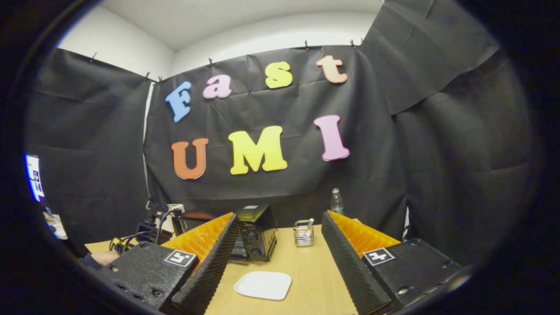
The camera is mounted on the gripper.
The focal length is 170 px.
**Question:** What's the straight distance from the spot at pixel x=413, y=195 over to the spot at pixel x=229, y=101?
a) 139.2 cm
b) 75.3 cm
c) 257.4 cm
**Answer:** a)

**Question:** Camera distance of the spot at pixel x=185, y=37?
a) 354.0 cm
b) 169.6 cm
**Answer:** b)

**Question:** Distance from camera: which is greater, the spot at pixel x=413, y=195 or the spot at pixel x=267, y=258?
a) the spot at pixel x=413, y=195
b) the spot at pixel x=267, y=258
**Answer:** a)

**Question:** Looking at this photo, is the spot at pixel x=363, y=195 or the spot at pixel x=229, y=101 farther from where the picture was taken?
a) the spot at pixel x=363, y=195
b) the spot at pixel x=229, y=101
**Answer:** b)

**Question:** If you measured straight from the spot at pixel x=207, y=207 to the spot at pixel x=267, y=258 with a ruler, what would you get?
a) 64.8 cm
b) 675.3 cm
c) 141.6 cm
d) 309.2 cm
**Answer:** a)

